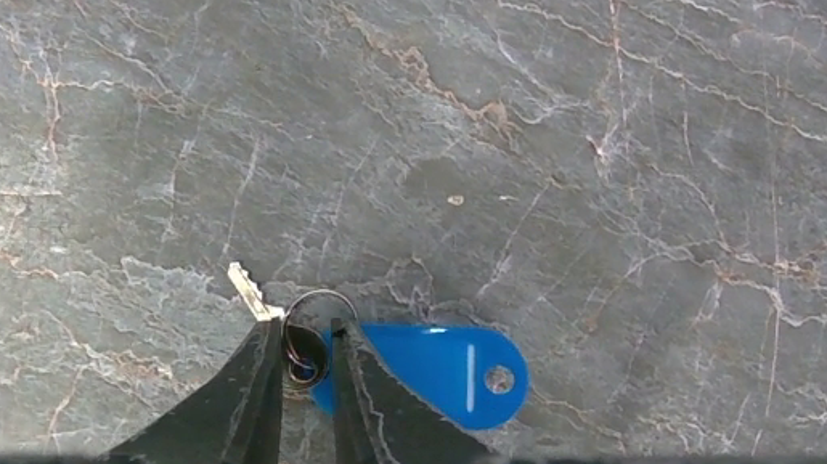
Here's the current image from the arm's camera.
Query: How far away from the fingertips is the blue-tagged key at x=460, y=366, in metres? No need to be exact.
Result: 0.04 m
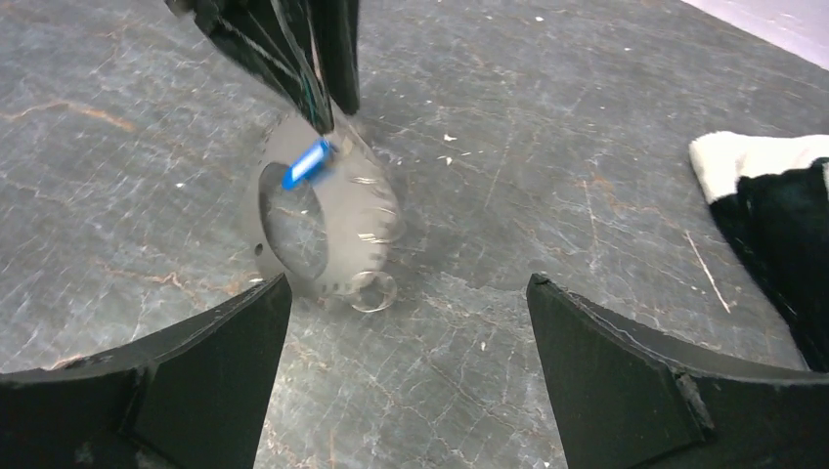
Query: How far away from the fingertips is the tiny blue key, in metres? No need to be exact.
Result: 0.17 m
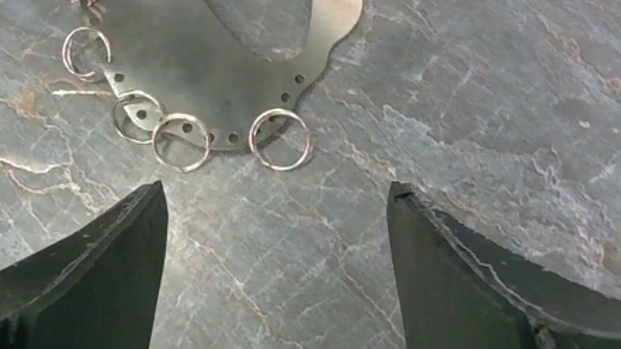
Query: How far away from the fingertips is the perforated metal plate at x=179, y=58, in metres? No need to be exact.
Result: 0.12 m
